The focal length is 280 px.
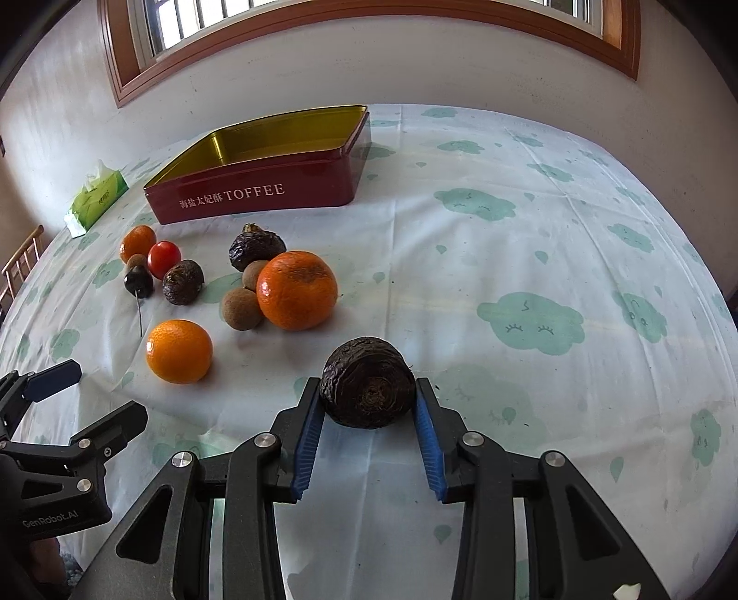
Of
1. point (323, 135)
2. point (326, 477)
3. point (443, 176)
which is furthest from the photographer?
point (323, 135)

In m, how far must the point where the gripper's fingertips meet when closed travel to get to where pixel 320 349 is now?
0.035

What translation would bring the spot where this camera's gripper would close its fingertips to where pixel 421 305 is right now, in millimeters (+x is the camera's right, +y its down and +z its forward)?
(29, -41, 29)

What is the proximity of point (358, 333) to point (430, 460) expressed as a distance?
0.082 meters

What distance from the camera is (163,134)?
60.1cm

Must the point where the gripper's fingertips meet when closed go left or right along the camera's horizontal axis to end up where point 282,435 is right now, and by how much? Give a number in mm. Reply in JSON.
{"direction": "left", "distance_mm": 27}

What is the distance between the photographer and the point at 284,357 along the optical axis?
0.473ft

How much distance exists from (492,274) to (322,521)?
166 millimetres

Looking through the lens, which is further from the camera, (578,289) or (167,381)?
(578,289)

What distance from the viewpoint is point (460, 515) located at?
0.092m

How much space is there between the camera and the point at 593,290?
15.6 centimetres

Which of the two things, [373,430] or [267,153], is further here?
[267,153]

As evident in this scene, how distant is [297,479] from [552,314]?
0.161 m

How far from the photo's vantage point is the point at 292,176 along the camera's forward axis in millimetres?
203

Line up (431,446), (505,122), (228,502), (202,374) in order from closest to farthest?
(228,502)
(431,446)
(202,374)
(505,122)

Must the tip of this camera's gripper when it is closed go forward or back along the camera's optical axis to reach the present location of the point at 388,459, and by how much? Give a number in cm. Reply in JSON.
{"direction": "back", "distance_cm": 1.9}

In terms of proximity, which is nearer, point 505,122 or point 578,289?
point 578,289

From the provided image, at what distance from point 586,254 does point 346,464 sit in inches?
9.05

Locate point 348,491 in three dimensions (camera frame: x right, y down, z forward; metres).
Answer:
(-0.008, 0.075, 0.103)

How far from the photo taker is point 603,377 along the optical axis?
119 mm

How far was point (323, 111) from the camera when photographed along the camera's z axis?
296 mm

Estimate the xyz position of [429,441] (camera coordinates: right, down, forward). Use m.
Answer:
(0.020, 0.042, 0.086)

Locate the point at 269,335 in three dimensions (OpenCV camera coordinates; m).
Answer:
(-0.055, 0.012, 0.153)

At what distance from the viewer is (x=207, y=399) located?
13.1 centimetres

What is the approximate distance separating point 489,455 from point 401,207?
0.195 meters

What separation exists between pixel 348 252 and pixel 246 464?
15.0cm

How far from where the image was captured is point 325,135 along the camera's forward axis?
1.064 feet
